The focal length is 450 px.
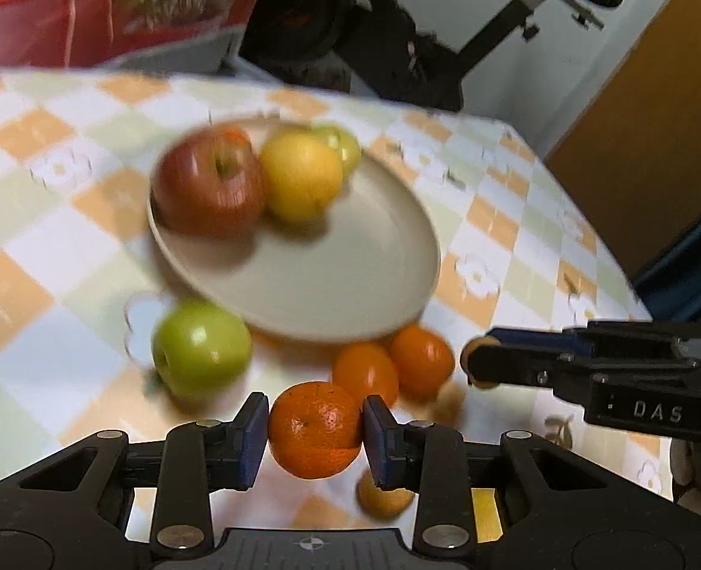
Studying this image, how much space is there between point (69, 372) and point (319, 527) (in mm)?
144

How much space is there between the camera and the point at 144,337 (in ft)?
0.705

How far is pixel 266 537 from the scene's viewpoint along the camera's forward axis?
5.8 cm

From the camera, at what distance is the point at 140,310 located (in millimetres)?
223

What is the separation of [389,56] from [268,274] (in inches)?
42.95

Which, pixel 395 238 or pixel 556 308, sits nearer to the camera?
pixel 395 238

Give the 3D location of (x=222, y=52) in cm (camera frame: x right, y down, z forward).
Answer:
(-35.4, -67.6, 113.6)

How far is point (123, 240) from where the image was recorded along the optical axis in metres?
0.243

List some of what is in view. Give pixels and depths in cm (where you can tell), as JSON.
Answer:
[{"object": "beige plate", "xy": [352, 276], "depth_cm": 29.4}, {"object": "small brownish fruit", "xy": [382, 499]}, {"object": "green apple", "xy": [200, 348], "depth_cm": 18.3}, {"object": "orange mandarin", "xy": [315, 428], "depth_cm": 14.7}, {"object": "exercise bike", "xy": [412, 23], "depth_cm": 95.7}]

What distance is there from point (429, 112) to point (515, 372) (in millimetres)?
417

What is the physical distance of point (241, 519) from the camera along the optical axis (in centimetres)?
18.2

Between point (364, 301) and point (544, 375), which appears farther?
point (364, 301)

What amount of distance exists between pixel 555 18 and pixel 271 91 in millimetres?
1156

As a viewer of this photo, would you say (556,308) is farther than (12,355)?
Yes

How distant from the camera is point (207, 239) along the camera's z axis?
0.259 m

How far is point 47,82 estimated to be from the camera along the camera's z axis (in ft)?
0.983

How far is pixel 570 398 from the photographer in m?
0.173

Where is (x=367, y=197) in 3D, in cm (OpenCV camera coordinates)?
(1.4, -6.8, 34.7)
